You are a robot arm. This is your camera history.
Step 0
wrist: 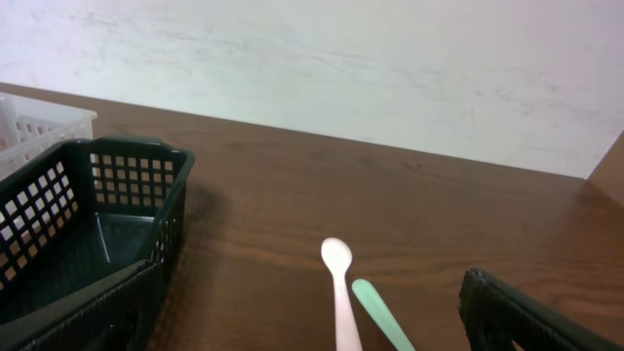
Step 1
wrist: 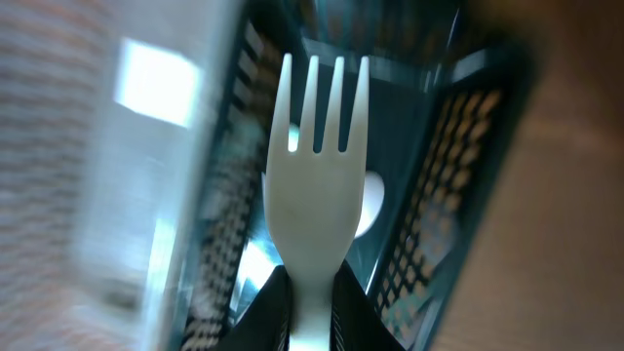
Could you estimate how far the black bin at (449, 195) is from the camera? Approximately 173 millimeters
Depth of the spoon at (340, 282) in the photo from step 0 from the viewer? Approximately 314 millimeters
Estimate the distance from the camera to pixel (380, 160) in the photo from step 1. Approximately 232 millimeters
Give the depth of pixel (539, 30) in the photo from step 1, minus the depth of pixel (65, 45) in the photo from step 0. -345 millimeters
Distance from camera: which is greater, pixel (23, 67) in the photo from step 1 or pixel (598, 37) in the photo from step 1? Pixel (23, 67) in the photo from step 1
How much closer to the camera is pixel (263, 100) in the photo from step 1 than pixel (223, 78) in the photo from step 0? 375 millimeters
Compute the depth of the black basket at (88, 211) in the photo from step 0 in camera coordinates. Approximately 334 millimeters
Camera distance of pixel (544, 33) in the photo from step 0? Approximately 504 millimeters
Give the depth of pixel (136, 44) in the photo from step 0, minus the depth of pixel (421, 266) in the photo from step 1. 372 millimeters
